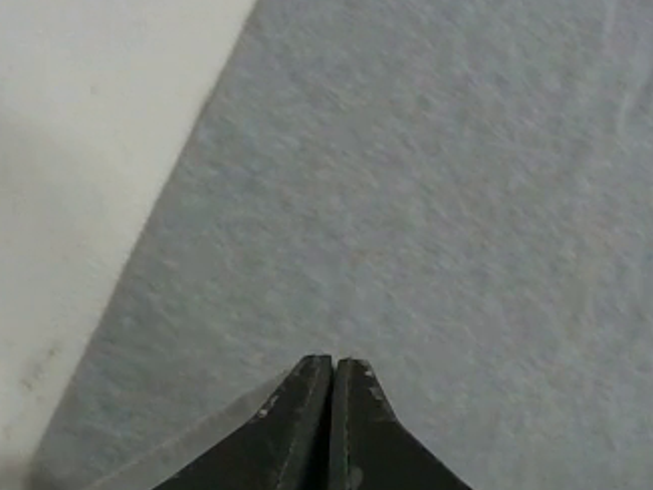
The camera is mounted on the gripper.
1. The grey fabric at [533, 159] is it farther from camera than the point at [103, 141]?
Yes.
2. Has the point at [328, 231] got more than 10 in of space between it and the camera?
Yes.
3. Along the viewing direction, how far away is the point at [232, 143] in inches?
12.4 in.
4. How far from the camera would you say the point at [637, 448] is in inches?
14.7 in.
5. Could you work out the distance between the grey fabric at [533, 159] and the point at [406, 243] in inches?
3.4 in.
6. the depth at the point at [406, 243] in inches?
13.4 in.
